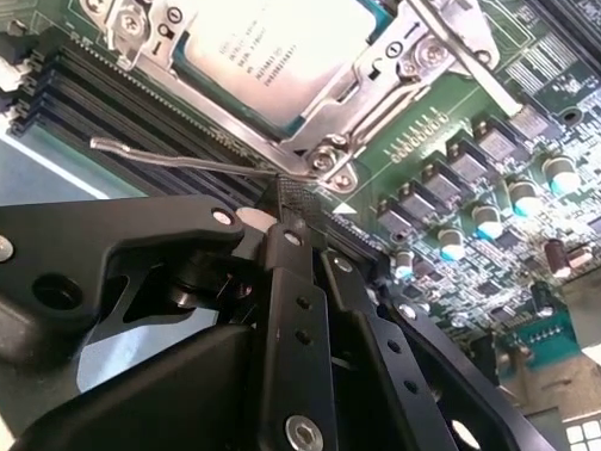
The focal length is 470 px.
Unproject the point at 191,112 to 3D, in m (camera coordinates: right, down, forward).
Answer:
(-0.036, -0.037, 0.152)

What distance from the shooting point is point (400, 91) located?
0.437 feet

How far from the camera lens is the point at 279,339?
7.9 centimetres

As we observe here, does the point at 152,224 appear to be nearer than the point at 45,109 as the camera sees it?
Yes

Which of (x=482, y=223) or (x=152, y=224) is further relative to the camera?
(x=482, y=223)

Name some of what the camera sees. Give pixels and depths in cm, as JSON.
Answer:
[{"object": "silver cpu cover", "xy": [407, 51], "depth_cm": 12.5}]

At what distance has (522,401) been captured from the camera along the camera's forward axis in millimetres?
192

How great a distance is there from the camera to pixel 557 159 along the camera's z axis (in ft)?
0.47

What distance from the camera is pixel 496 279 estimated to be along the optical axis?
0.601ft

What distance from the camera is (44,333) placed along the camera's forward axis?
0.06 meters

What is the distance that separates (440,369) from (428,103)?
7.5 centimetres

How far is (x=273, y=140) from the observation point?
5.95 inches

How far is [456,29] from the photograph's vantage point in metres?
0.12

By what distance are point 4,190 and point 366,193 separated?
12.4 cm

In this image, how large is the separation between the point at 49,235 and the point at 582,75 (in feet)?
0.44

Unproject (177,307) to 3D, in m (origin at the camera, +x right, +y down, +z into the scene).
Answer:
(-0.028, 0.018, 0.104)

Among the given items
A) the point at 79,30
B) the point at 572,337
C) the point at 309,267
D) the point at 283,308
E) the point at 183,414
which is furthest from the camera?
the point at 572,337

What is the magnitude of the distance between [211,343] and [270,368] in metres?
0.01
